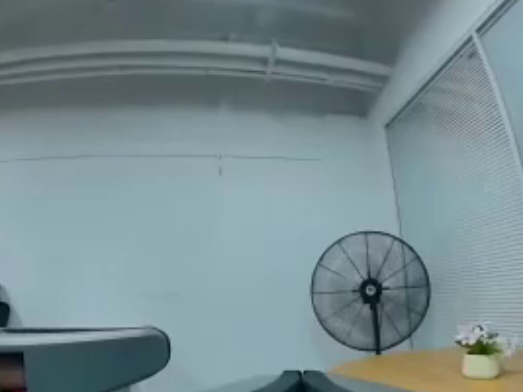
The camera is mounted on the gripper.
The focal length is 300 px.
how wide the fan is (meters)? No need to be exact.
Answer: 0.8
